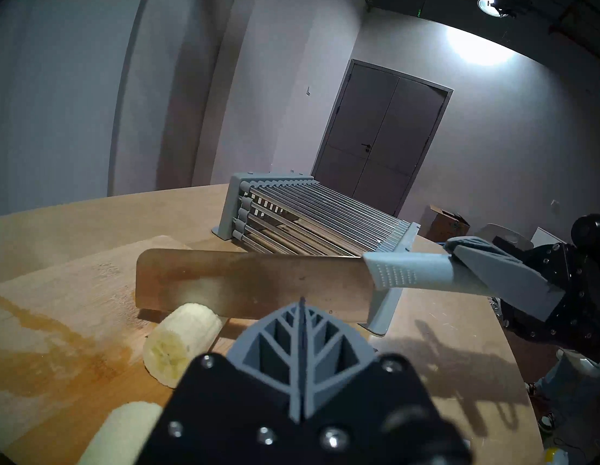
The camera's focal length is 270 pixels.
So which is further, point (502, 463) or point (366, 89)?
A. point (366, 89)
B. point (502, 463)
A
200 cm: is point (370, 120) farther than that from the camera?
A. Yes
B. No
A
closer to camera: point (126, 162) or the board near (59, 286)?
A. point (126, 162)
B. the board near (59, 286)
B
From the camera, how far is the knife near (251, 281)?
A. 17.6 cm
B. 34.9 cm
A
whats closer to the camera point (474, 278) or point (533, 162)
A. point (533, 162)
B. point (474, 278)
B
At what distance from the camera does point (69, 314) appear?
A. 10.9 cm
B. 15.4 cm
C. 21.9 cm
B
